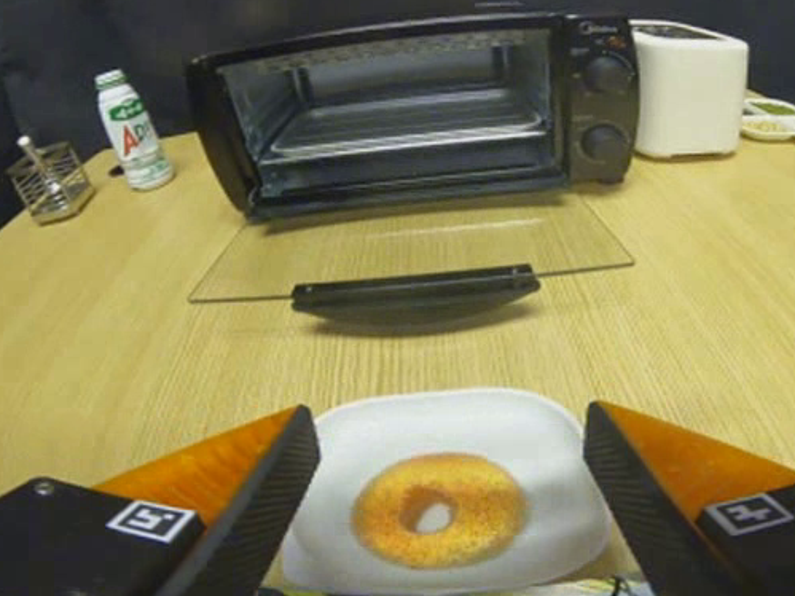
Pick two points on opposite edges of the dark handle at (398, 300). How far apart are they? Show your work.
Real size ≈ 14.6 cm
Edge pixels: (294, 310), (539, 288)
Size in the image = sqrt((539 - 294)^2 + (310 - 288)^2) = 246 px
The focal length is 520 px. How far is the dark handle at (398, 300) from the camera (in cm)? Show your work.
Distance = focal length * real size / size in the image = 520 * 14.6 / 246 = 30.9 cm
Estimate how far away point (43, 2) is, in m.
0.72
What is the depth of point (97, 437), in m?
0.26
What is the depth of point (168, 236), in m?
0.47
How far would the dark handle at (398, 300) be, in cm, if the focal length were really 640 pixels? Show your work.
Distance = focal length * real size / size in the image = 640 * 14.6 / 246 = 38.0 cm
